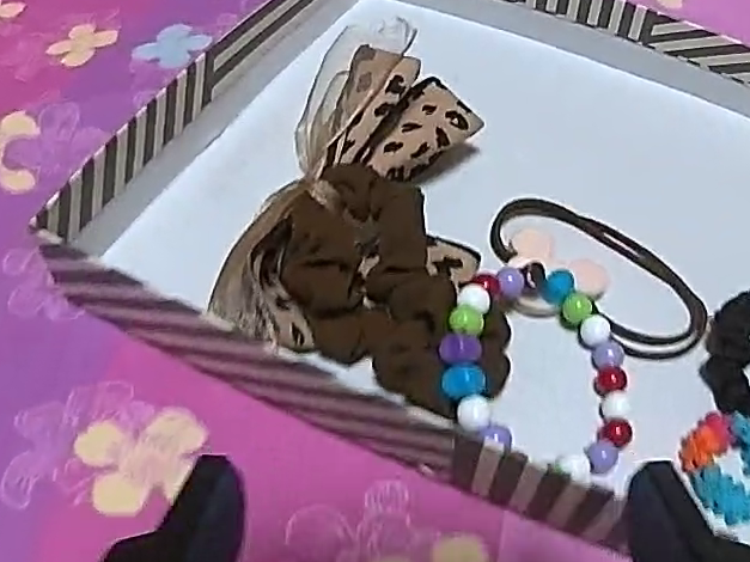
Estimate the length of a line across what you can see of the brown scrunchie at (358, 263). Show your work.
Real span ≈ 5.0 cm
Edge pixels: (283, 285), (456, 292)
Span in pixels = √((456 − 283)² + (292 − 285)²) = 173 px
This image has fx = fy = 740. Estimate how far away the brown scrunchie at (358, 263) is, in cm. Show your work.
Distance = focal length × real span / span in pixels = 740 × 5.0 / 173 = 21.4 cm
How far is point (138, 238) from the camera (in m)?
0.249
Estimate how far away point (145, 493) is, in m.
0.196
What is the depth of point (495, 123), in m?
0.301
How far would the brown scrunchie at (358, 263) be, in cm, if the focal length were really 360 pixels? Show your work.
Distance = focal length × real span / span in pixels = 360 × 5.0 / 173 = 10.4 cm
